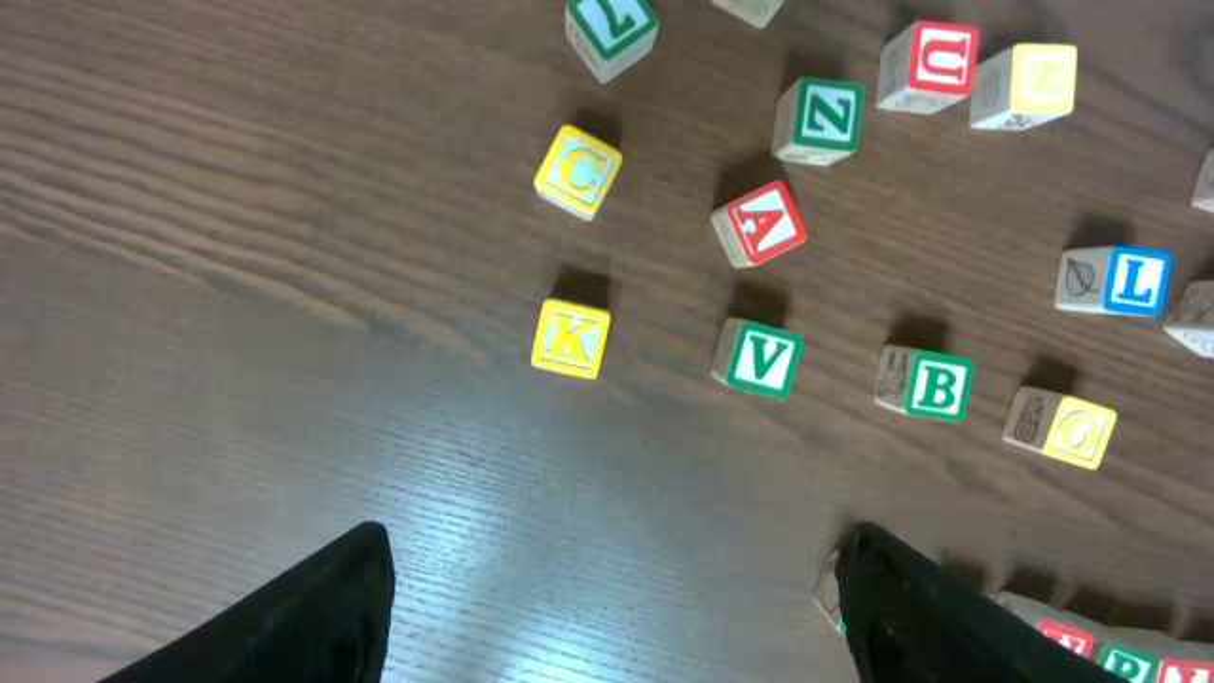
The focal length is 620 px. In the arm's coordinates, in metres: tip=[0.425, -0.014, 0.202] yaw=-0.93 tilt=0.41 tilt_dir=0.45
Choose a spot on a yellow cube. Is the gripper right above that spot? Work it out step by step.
Yellow cube: at (579, 169)
Going straight down, the gripper lands at: (574, 387)
Offset right in the image ≈ 0.001 m
Offset up in the image ≈ 0.098 m
Image right, in the arm's axes = (cos(yaw), sin(yaw)) = (cos(-0.93), sin(-0.93)) = (0.598, -0.802)
Image up, in the arm's axes = (-sin(yaw), cos(yaw)) = (0.802, 0.598)
Move = offset right × image right + offset up × image up = 0.001 × (0.598, -0.802) + 0.098 × (0.802, 0.598) = (0.079, 0.058) m
Target = tip + move = (0.425, -0.014) + (0.079, 0.058) = (0.504, 0.044) m
Length of the move = √(0.079² + 0.058²) = 0.098 m
Lined up (within 0.02 m)? 0.098 ≥ 0.02, so no
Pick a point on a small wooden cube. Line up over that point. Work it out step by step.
Small wooden cube: at (820, 110)
Going straight down, the gripper lands at: (574, 387)
Offset right in the image ≈ 0.106 m
Offset up in the image ≈ 0.125 m
Image right, in the arm's axes = (cos(yaw), sin(yaw)) = (cos(-0.93), sin(-0.93)) = (0.598, -0.802)
Image up, in the arm's axes = (-sin(yaw), cos(yaw)) = (0.802, 0.598)
Move = offset right × image right + offset up × image up = 0.106 × (0.598, -0.802) + 0.125 × (0.802, 0.598) = (0.164, -0.010) m
Target = tip + move = (0.425, -0.014) + (0.164, -0.010) = (0.589, -0.024) m
Length of the move = √(0.164² + (-0.010)²) = 0.164 m
Already lined up (within 0.02 m)? 0.164 ≥ 0.02, so no
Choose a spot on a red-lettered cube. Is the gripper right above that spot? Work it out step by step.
Red-lettered cube: at (755, 221)
Going straight down, the gripper lands at: (574, 387)
Offset right in the image ≈ 0.078 m
Offset up in the image ≈ 0.078 m
Image right, in the arm's axes = (cos(yaw), sin(yaw)) = (cos(-0.93), sin(-0.93)) = (0.598, -0.802)
Image up, in the arm's axes = (-sin(yaw), cos(yaw)) = (0.802, 0.598)
Move = offset right × image right + offset up × image up = 0.078 × (0.598, -0.802) + 0.078 × (0.802, 0.598) = (0.109, -0.016) m
Target = tip + move = (0.425, -0.014) + (0.109, -0.016) = (0.534, -0.030) m
Length of the move = √(0.109² + (-0.016)²) = 0.110 m
Lined up (within 0.02 m)? 0.110 ≥ 0.02, so no
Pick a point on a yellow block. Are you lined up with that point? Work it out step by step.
Yellow block: at (1082, 429)
Going straight down, the gripper lands at: (574, 387)
Offset right in the image ≈ 0.238 m
Offset up in the image ≈ -0.017 m
Image right, in the arm's axes = (cos(yaw), sin(yaw)) = (cos(-0.93), sin(-0.93)) = (0.598, -0.802)
Image up, in the arm's axes = (-sin(yaw), cos(yaw)) = (0.802, 0.598)
Move = offset right × image right + offset up × image up = 0.238 × (0.598, -0.802) + (-0.017) × (0.802, 0.598) = (0.129, -0.201) m
Target = tip + move = (0.425, -0.014) + (0.129, -0.201) = (0.554, -0.215) m
Length of the move = √(0.129² + (-0.201)²) = 0.239 m
Lined up (within 0.02 m)? 0.239 ≥ 0.02, so no
